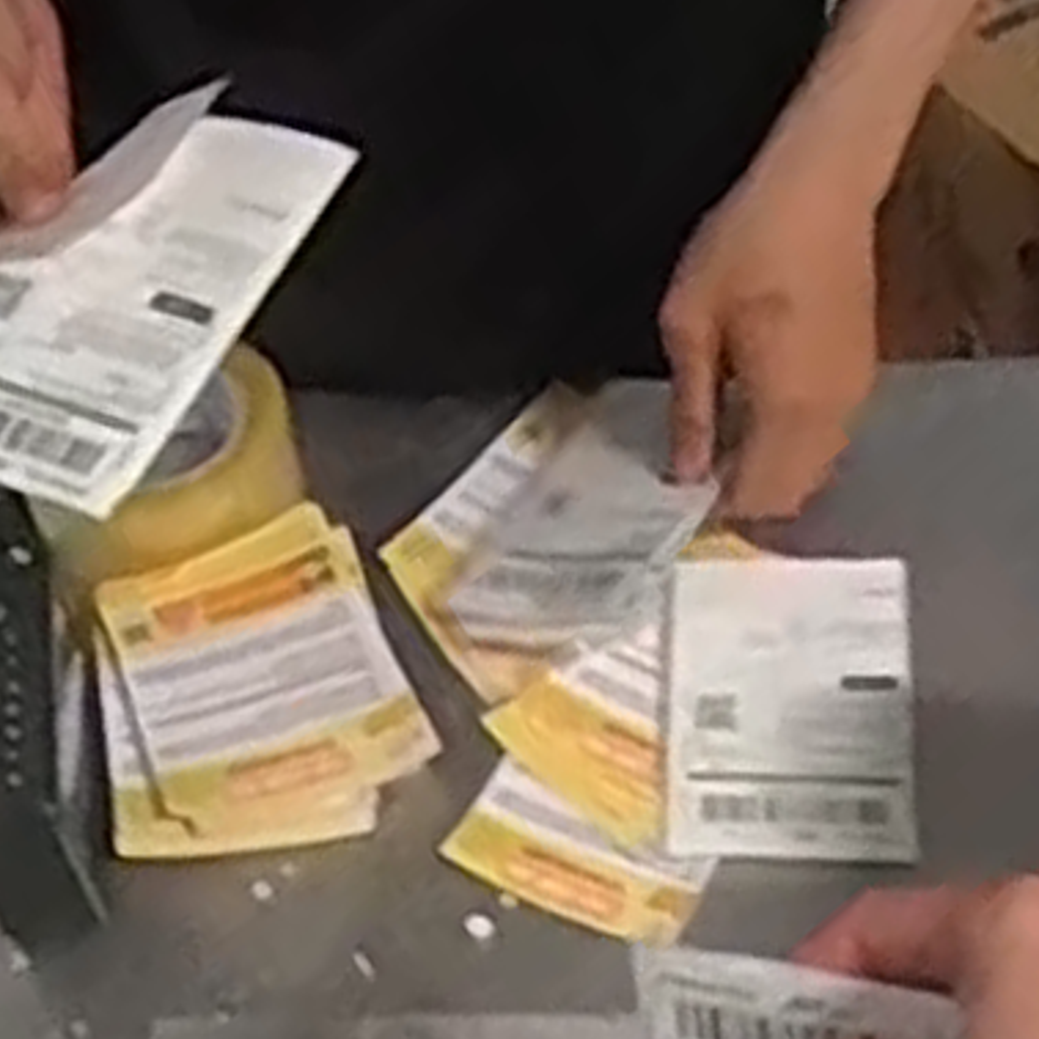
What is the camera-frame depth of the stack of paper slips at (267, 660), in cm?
85.3
